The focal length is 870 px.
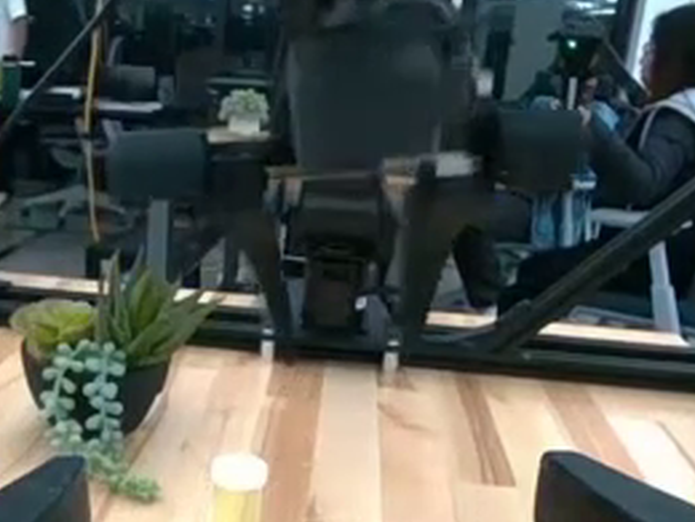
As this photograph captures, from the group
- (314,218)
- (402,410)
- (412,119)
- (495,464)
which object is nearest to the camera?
(412,119)

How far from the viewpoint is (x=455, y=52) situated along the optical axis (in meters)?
0.311

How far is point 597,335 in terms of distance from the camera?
0.848 metres

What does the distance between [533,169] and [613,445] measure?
14.30 inches

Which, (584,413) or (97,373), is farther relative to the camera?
(584,413)

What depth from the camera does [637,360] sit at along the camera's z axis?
79.5 cm

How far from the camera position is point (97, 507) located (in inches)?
18.63

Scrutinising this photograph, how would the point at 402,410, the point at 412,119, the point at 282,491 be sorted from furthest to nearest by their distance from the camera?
the point at 402,410 → the point at 282,491 → the point at 412,119

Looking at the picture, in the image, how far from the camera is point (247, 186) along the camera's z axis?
0.343 meters

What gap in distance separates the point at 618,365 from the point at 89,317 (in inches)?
18.24

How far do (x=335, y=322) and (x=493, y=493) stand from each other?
0.260 m

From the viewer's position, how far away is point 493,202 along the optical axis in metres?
0.358

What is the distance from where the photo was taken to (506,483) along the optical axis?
56.8 cm

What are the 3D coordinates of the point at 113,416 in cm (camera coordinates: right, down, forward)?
(-14.6, 9.7, 52.3)

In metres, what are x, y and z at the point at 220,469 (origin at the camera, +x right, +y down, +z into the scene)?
(-0.062, 0.101, 0.408)

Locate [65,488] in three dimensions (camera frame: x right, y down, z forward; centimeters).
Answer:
(-3.1, 2.5, 9.0)

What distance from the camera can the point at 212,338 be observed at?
778 mm

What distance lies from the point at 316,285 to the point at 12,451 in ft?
1.027

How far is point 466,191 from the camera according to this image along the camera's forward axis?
1.162ft

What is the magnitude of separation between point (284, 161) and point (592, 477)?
0.264m

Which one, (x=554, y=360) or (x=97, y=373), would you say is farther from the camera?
(x=554, y=360)

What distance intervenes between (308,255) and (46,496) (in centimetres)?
66.8
